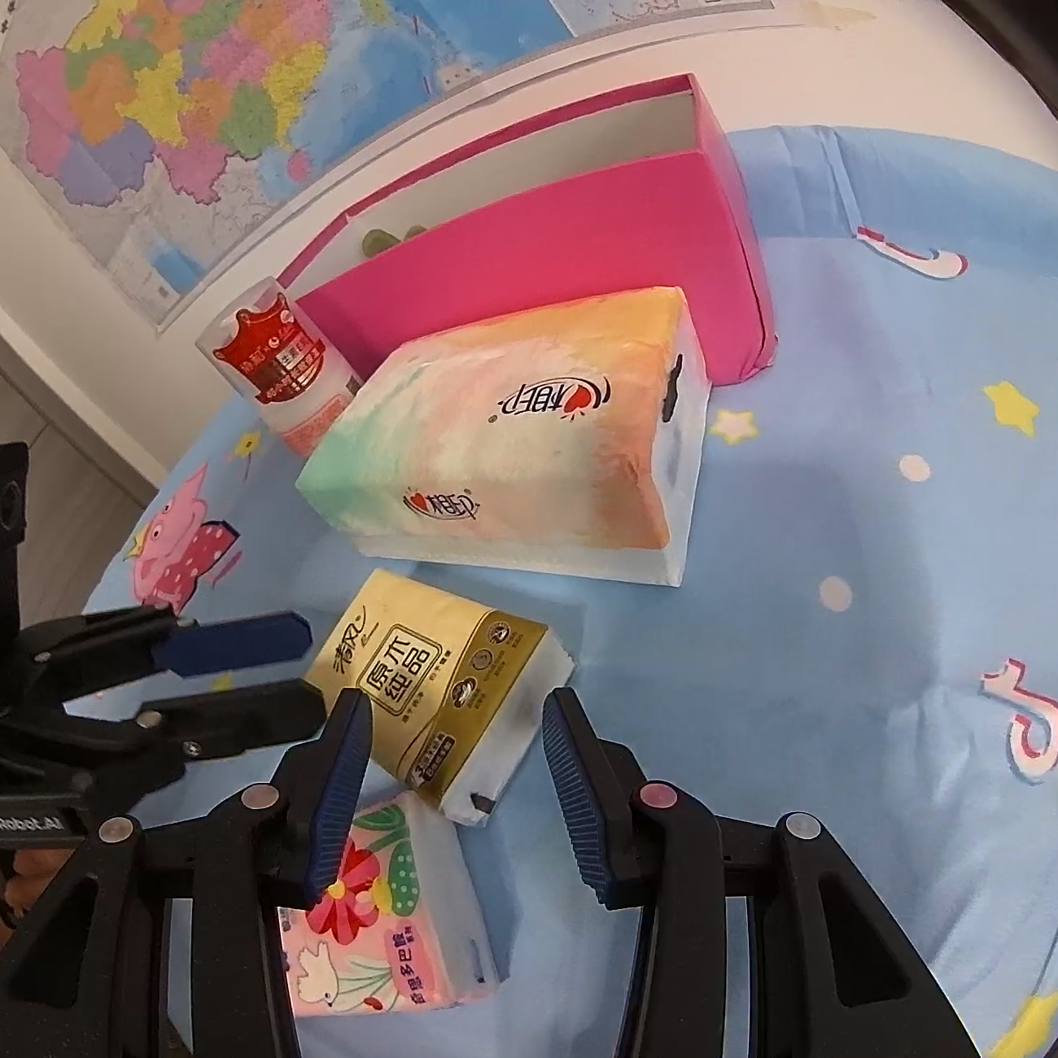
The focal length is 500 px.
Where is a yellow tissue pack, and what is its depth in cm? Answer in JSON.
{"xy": [456, 677], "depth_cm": 11.0}
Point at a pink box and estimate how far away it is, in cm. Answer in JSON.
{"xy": [533, 215], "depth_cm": 12.9}
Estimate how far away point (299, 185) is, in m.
0.352
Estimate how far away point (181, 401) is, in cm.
87.4
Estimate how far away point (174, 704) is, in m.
0.108
